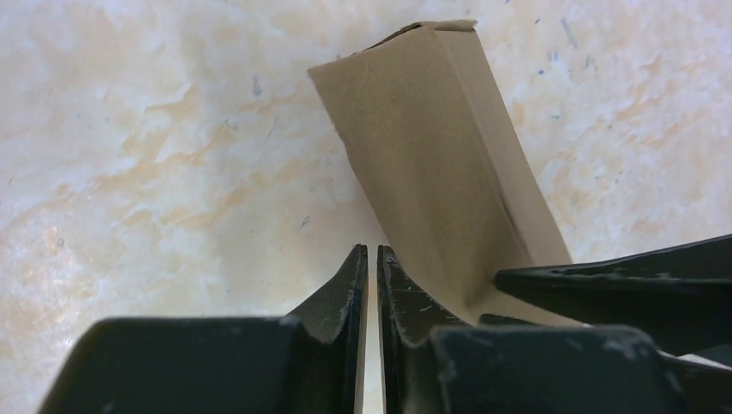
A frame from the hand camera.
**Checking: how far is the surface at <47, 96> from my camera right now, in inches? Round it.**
7 in.

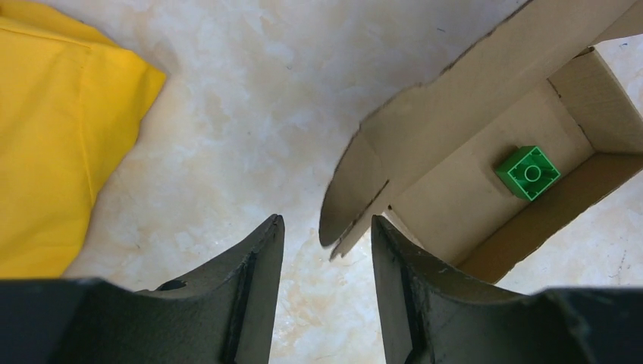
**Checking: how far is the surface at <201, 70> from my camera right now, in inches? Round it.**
11 in.

